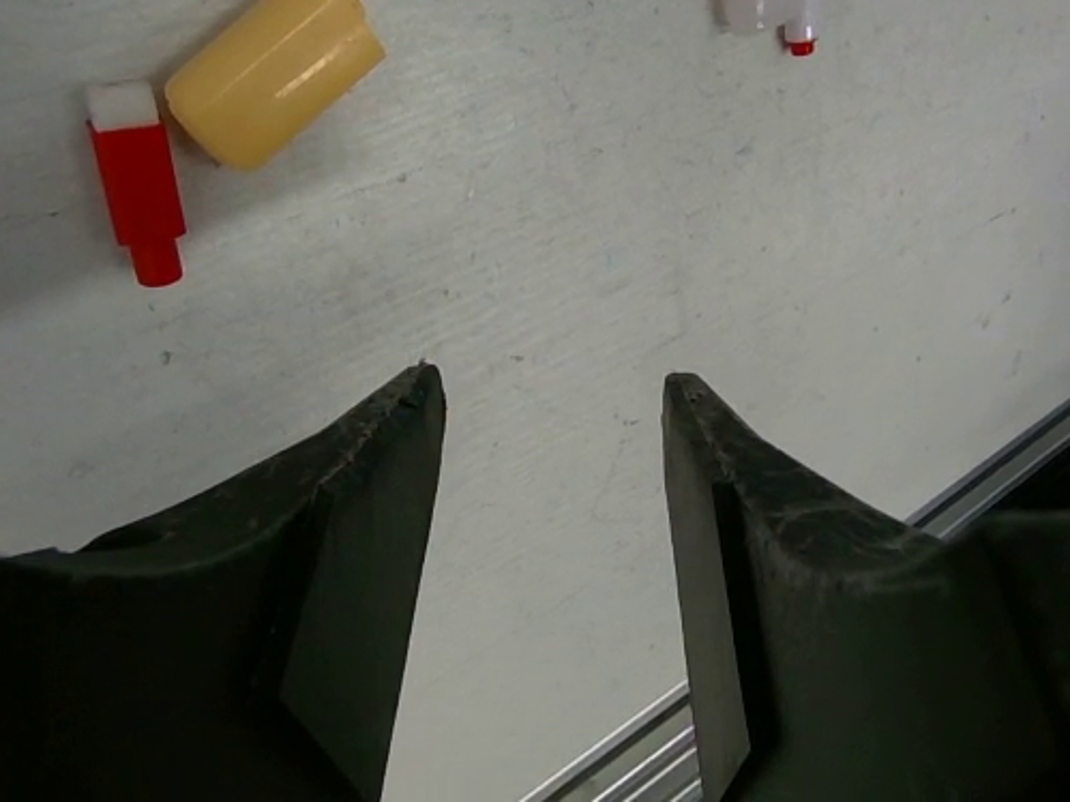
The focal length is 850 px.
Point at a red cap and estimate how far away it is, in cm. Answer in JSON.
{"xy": [131, 153], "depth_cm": 16.0}
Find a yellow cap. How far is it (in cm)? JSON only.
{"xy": [303, 46], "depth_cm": 16.3}
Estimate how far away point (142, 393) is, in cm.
19.0
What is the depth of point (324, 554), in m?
0.087
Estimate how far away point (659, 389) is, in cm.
28.7
